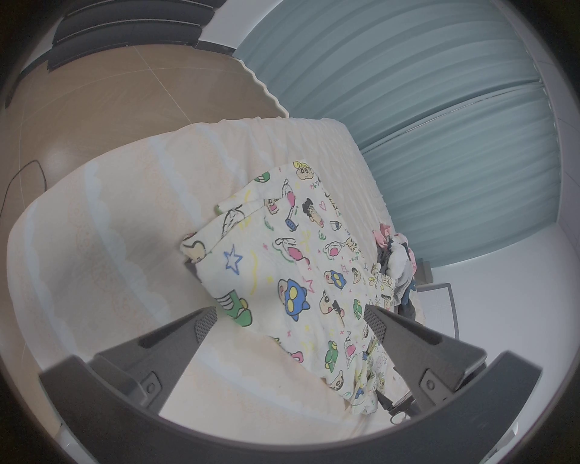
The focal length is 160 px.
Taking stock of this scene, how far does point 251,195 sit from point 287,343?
170 millimetres

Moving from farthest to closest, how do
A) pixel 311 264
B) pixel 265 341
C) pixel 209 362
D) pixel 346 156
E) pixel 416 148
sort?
pixel 416 148
pixel 346 156
pixel 311 264
pixel 265 341
pixel 209 362

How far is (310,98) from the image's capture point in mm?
1139

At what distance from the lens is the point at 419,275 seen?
1.478 meters

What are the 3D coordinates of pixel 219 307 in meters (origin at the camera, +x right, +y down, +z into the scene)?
(-0.062, 0.067, 0.125)

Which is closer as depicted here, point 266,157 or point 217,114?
point 266,157

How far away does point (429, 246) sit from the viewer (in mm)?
1440

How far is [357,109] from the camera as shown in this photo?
40.81 inches

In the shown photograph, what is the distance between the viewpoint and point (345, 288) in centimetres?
29.8

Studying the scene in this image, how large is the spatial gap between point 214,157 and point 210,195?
0.058m

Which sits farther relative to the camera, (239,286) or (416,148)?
(416,148)

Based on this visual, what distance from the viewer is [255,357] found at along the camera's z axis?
0.128 metres

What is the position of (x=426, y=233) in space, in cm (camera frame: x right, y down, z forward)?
(150.3, 1.4, 136.5)

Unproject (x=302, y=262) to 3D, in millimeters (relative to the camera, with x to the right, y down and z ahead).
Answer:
(18, 42, 214)

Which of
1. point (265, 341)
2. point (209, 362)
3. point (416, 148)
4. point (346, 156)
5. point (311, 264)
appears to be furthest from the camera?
point (416, 148)

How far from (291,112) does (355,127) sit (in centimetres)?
63.2

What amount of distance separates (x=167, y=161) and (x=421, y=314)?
1.815 m

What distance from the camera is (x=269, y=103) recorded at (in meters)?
1.196

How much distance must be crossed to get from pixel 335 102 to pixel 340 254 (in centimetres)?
141.7

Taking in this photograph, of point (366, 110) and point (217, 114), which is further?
point (366, 110)

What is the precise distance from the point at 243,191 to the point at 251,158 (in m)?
0.076

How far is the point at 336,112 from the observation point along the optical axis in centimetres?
113.2

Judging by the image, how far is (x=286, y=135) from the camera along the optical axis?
1.049 feet
